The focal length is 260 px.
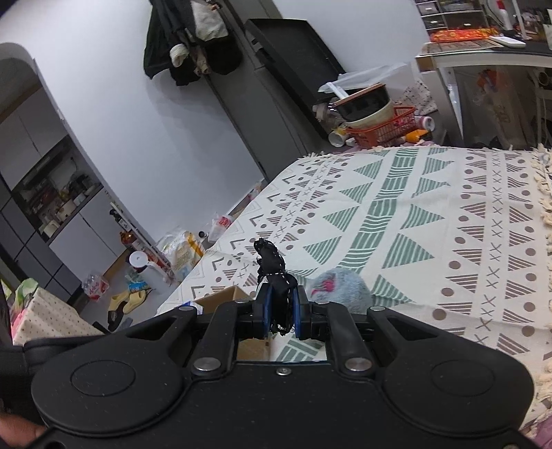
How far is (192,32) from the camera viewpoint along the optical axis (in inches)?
33.83

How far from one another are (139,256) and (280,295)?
156.4 cm

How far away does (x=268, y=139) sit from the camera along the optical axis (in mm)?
1584

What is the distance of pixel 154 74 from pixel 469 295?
5.166 feet

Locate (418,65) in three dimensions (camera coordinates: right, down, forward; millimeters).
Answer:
(284, -340, 408)

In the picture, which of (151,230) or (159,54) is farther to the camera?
(151,230)

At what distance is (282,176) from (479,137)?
0.773 meters

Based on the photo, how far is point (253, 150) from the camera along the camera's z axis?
1.764m

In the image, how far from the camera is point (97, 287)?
192.2cm

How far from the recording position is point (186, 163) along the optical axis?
146.5 cm

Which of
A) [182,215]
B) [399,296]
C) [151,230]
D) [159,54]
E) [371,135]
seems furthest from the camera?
[182,215]

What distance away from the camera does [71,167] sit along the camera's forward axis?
207.1 cm

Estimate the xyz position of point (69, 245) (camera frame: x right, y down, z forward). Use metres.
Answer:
(-2.049, 0.169, 1.834)

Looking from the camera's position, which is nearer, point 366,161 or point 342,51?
point 366,161

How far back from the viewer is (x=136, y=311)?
1461 millimetres

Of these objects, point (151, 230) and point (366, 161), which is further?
point (151, 230)

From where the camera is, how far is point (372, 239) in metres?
0.416

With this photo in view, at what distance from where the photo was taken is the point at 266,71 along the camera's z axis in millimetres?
786

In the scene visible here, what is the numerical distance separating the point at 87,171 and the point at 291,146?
90.01 inches

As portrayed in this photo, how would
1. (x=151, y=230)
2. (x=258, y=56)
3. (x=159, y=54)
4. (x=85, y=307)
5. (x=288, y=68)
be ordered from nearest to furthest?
(x=288, y=68) → (x=258, y=56) → (x=159, y=54) → (x=151, y=230) → (x=85, y=307)

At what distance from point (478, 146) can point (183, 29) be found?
1380 millimetres

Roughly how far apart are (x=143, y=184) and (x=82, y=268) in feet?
4.916

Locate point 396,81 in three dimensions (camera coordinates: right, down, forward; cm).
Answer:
(34.3, -44.4, 63.8)
